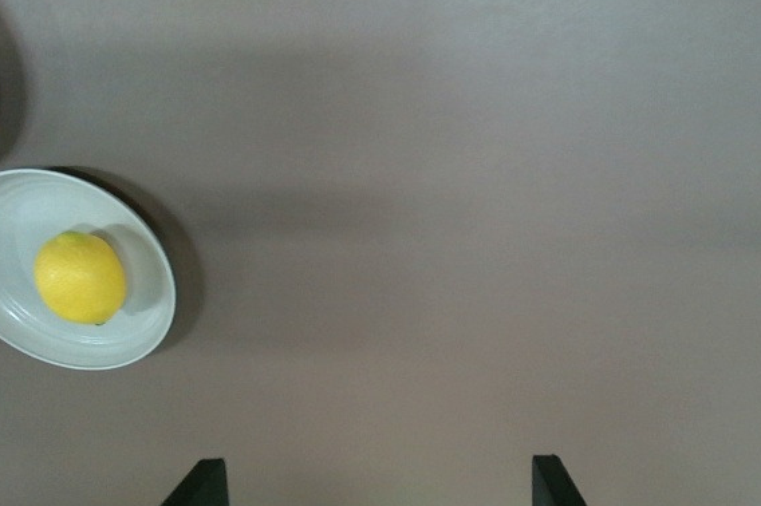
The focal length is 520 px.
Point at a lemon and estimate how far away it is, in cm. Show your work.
Position in the image: (81, 280)
Endpoints: (80, 233), (80, 321)
Size in the image = 321 - 233 = 88 px
Physical size ~ 7.4 cm
Distance = focal length * physical size / size in the image = 520 * 7.4 / 88 = 43.7 cm
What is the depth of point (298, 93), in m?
0.41
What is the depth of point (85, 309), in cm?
42.5
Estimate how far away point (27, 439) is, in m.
0.57
